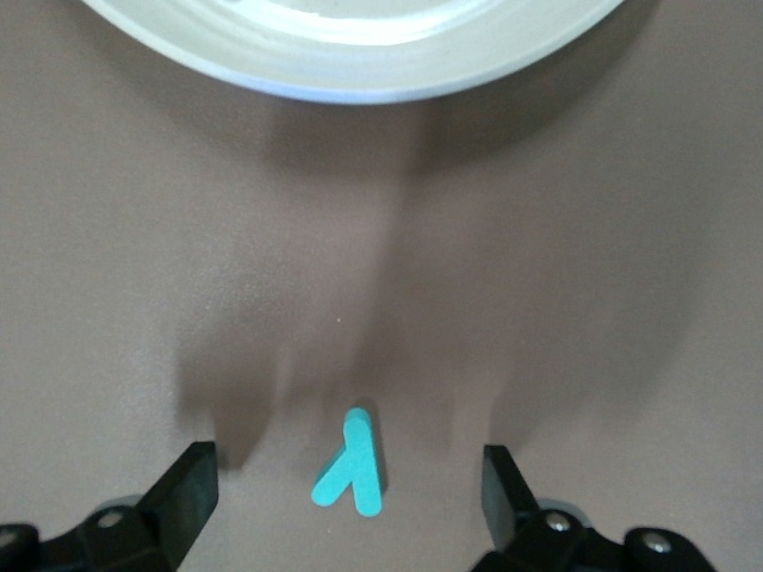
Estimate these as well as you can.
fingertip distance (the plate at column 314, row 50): 131 millimeters.
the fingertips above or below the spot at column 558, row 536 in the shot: Above.
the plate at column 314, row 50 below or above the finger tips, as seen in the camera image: Above.
